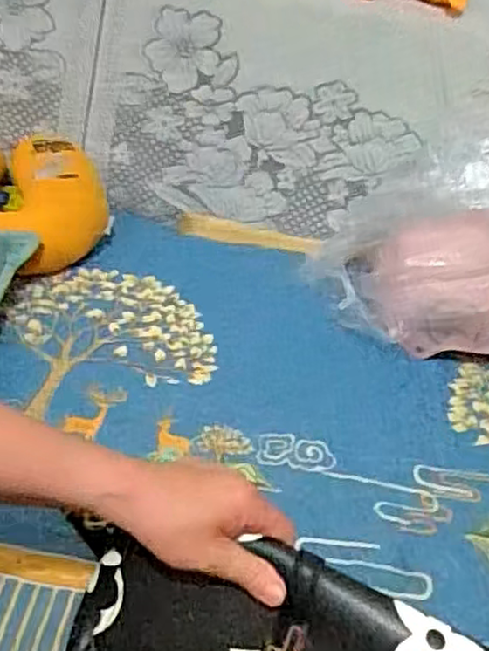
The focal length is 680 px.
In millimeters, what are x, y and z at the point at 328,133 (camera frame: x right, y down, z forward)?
(122, -282, 995)

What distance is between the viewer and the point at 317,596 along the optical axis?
0.454m

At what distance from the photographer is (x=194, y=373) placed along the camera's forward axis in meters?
0.800

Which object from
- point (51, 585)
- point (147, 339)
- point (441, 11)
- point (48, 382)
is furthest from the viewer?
point (441, 11)

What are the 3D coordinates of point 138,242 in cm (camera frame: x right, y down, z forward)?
(-15.9, -12.5, 100.2)

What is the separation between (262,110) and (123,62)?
21.7cm

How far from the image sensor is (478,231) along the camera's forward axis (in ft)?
2.634

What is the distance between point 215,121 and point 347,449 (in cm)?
52.3

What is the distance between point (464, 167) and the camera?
79.2 cm

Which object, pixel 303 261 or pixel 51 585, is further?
pixel 303 261

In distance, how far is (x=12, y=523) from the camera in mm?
593

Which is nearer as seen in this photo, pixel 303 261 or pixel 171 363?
pixel 171 363

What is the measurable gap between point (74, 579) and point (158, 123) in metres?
0.672

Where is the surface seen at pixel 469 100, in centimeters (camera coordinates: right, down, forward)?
(30.7, -31.0, 95.1)

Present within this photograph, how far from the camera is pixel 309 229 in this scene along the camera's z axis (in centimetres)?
104.8

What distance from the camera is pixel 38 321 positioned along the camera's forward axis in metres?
0.807

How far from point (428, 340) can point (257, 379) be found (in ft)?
0.752

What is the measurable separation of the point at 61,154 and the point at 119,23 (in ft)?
0.697

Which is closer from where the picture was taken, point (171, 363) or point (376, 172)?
point (171, 363)

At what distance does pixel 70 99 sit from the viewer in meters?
0.997

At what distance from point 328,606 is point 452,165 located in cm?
54.1

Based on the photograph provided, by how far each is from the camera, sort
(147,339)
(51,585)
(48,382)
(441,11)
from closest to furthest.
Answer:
(51,585)
(48,382)
(147,339)
(441,11)

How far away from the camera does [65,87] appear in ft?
3.265
